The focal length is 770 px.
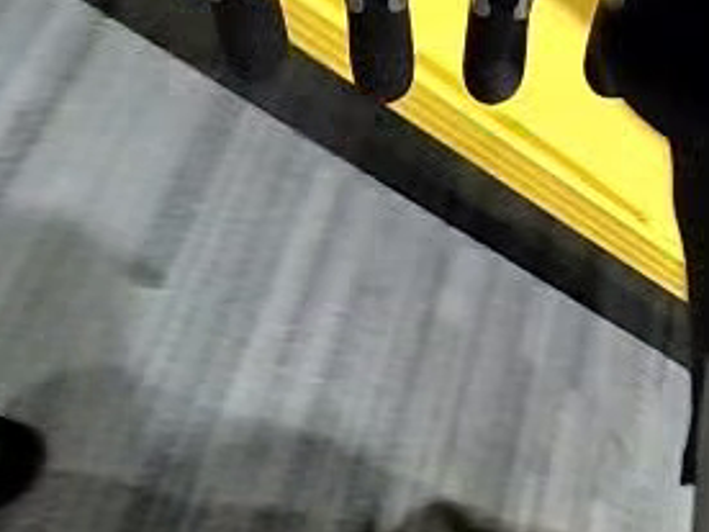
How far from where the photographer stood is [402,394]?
2.292ft

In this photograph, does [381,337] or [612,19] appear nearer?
[612,19]

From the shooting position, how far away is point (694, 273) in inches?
3.07

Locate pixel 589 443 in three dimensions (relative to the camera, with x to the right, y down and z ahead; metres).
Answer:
(0.245, 0.186, 0.782)

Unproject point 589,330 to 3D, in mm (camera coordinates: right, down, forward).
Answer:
(259, 71, 825)

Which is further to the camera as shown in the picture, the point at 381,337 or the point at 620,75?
the point at 381,337

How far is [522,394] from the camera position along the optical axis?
75.9 centimetres

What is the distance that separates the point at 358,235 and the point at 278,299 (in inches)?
3.94

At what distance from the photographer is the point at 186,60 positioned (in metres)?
0.686

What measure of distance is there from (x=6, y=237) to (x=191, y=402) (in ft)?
0.571

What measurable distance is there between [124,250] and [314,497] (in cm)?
24.4

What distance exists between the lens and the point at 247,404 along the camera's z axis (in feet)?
2.093

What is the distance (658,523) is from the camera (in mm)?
797

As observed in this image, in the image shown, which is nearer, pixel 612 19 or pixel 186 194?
pixel 612 19

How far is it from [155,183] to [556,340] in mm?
420

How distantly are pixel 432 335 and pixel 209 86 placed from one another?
29.4cm

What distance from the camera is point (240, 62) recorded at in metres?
0.169

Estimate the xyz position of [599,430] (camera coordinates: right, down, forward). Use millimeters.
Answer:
(260, 175, 792)

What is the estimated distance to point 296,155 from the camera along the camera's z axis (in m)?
0.713

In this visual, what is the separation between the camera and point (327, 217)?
71.1cm

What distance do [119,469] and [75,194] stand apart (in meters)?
0.206
